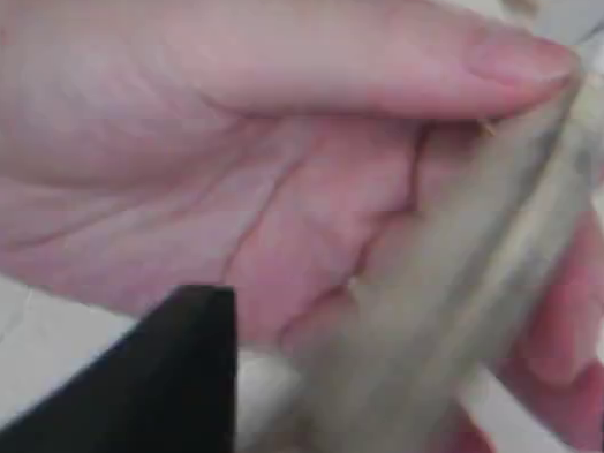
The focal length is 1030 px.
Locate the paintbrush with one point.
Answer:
[462,269]

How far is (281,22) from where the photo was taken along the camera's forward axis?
14.2 centimetres

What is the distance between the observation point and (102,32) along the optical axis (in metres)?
0.150

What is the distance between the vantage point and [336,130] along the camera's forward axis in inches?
6.65

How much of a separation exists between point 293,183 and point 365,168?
0.50 inches

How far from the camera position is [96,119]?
0.510 ft

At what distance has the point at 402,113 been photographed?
5.72 inches

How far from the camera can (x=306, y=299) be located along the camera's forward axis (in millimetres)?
178

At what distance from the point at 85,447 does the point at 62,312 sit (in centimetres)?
23.1

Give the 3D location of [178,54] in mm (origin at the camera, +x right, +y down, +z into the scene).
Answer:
(-17, -24, 147)

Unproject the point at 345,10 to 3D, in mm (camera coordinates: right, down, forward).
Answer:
(6, -30, 141)

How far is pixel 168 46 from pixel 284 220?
0.132ft

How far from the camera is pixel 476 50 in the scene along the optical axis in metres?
0.137

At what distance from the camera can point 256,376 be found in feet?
0.976

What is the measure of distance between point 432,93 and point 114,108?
0.047 metres
